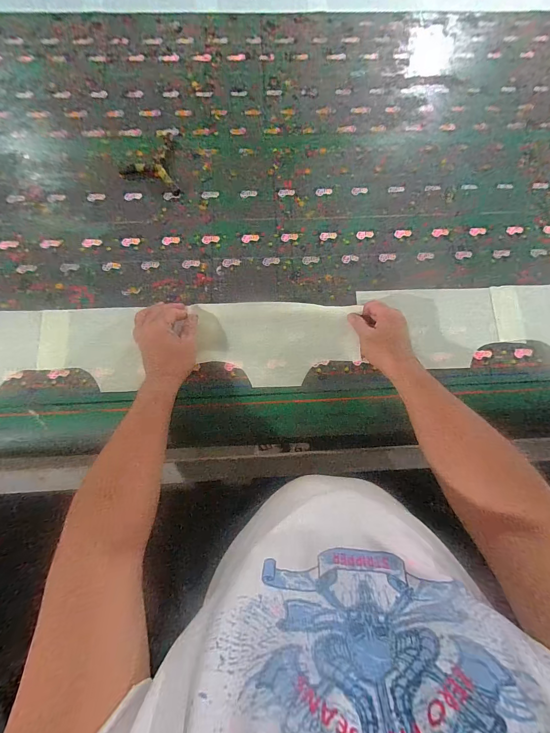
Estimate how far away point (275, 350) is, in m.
0.517
